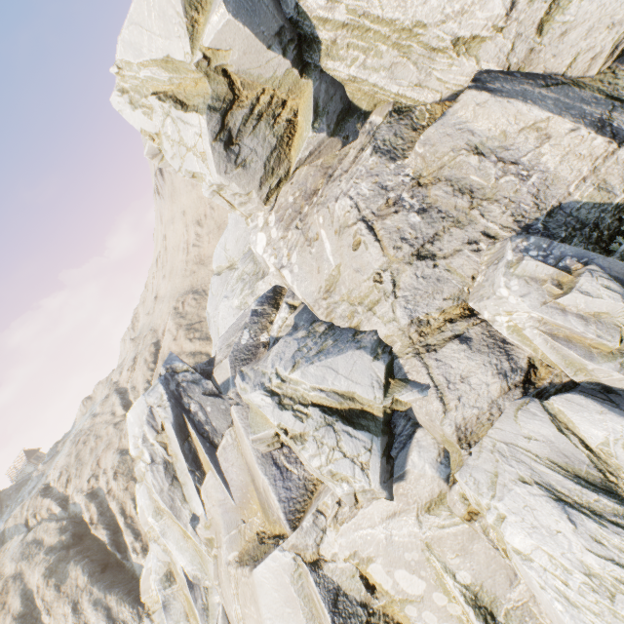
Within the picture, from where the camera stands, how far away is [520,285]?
23.7 feet

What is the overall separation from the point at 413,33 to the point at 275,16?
4.39m

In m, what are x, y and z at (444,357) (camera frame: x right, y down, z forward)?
(3.76, 1.29, 8.88)

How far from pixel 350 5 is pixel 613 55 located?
742 centimetres

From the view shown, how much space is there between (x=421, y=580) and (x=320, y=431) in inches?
185

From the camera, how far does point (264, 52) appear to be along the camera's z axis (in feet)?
33.0

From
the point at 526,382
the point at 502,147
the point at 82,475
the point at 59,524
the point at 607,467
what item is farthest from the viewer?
the point at 82,475

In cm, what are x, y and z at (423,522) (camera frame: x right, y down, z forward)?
(313, 589, 875)

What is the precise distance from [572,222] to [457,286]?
10.6 ft

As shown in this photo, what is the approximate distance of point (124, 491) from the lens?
830 inches

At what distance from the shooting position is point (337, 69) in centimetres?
1080

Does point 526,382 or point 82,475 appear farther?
point 82,475

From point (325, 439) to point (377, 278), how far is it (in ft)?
17.5

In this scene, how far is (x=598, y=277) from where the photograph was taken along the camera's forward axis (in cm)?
660

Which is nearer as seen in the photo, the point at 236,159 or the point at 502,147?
the point at 502,147

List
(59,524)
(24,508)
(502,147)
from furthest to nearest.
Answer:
(24,508)
(59,524)
(502,147)

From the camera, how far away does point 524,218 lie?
870cm

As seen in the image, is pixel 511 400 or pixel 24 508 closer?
pixel 511 400

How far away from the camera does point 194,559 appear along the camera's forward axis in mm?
13656

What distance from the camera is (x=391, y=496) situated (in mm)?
9141

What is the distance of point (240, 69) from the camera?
35.4 feet

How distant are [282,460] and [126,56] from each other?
16939mm

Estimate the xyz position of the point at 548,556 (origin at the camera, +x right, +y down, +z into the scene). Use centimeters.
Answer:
(502, 519, 662)
